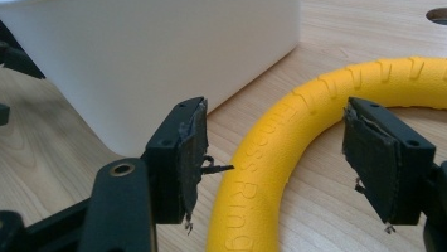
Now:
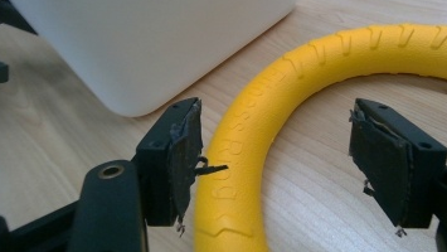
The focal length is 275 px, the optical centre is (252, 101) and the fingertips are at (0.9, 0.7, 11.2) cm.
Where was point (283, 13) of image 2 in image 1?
[288, 48]
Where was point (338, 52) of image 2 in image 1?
[349, 86]
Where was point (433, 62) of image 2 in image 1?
out of view
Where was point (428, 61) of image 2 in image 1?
[441, 93]
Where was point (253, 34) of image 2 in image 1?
[259, 70]
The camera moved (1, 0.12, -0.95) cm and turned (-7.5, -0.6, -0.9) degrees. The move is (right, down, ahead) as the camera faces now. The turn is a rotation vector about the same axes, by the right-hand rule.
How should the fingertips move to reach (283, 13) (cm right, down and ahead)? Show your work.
Match in image 1: (288, 48)
Lens distortion: small
Corrected for the turn = (288, 48) rotated by (7.5, 0.6, 0.9) degrees = (293, 10)
Shift in x = 293 - 283 = 10 px
Pixels from centre = 293 - 252 = 41 px
Depth = (focal length * move right - pixels from centre * move ahead) / shift = (275 * 1 - 41 * (-0.95)) / 10 = (275 - (-38.95)) / 10 = 313.95 / 10 = 31.4 cm
Right of the camera ≈ 3.6 cm
Down from the camera ≈ -10.2 cm
Offset = (right, down, depth) - fingertips = (3.6, -10.2, 31.4) - (0.9, 0.7, 11.2) = (2.7, -10.9, 20.2) cm
Between the fingers? no
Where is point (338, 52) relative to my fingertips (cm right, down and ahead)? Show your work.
Match in image 1: (349, 86)
Lens distortion: small
Corrected for the turn = (349, 86) rotated by (7.5, 0.6, 0.9) degrees = (354, 51)
Shift in x = 354 - 338 = 16 px
Pixels from centre = 354 - 252 = 102 px
Depth = (focal length * move right - pixels from centre * move ahead) / shift = (275 * 1 - 102 * (-0.95)) / 16 = (275 - (-96.9)) / 16 = 371.9 / 16 = 23.2 cm
Right of the camera = (x - centre x) * depth / focal length = (338 - 252) * 23.2 / 275 = 7.3 cm
Down from the camera = (y - centre y) * depth / focal length = (52 - 101) * 23.2 / 275 = -4.1 cm
Offset = (right, down, depth) - fingertips = (7.3, -4.1, 23.2) - (0.9, 0.7, 11.2) = (6.4, -4.8, 12.0) cm
Between the fingers? no
